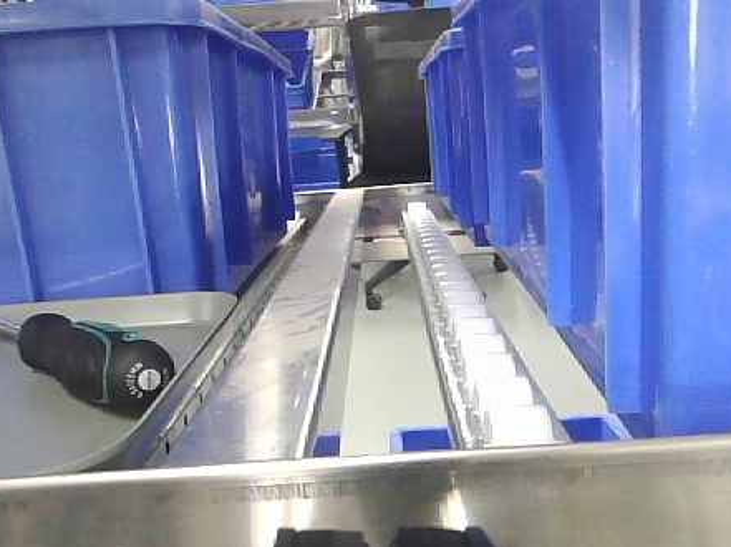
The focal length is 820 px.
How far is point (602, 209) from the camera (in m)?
0.286
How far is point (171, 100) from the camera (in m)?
0.420
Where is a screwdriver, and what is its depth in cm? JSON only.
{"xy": [113, 368], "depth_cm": 29.0}
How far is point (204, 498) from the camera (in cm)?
20.9
